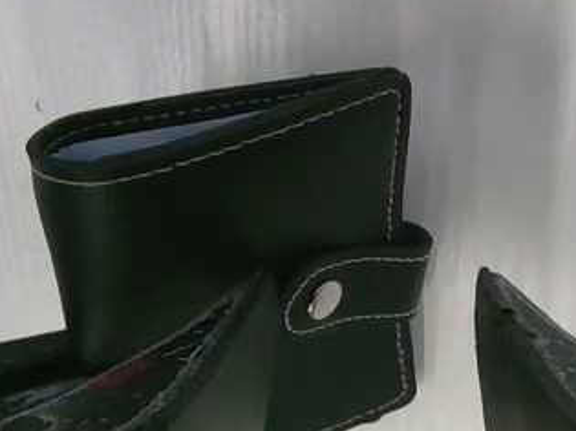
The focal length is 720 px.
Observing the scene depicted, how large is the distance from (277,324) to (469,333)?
2.44 inches

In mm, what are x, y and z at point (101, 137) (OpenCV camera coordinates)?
(-33, -14, 135)

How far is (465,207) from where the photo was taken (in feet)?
0.581

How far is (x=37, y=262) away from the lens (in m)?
0.243

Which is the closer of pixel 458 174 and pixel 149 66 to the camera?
pixel 458 174

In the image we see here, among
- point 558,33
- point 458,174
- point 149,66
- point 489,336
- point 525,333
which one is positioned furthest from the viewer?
point 149,66

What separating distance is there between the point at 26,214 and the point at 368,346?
12.1cm

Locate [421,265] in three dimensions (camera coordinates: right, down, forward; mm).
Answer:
(33, 12, 175)

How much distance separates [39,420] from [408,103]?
0.346ft

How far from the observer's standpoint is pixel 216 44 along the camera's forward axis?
192 mm

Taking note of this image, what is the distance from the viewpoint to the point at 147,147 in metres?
0.133

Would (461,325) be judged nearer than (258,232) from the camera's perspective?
No

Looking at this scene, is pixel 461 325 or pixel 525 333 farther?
pixel 461 325

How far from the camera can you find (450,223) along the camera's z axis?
0.591 ft

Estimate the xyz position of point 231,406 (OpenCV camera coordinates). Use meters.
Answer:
(-0.008, 0.027, 0.106)

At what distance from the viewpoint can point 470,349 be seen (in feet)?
0.622

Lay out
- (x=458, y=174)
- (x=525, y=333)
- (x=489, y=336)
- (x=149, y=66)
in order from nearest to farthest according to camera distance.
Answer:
(x=525, y=333)
(x=489, y=336)
(x=458, y=174)
(x=149, y=66)

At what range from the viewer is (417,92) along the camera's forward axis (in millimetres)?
173

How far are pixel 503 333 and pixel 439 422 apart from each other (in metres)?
0.097

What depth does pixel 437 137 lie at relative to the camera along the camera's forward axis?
0.572 feet

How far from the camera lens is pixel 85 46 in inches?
8.22

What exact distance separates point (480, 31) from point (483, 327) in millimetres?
70

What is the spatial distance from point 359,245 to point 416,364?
0.171 feet
